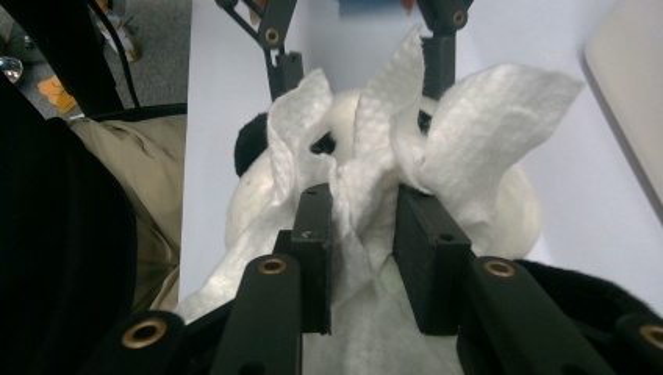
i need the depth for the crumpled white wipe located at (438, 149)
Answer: 9.2 centimetres
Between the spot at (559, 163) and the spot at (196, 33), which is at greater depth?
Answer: The spot at (196, 33)
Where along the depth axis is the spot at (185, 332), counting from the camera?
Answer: 5.7 centimetres
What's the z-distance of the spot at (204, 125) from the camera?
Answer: 25.2 centimetres
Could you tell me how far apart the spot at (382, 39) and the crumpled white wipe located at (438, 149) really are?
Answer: 23.2 centimetres
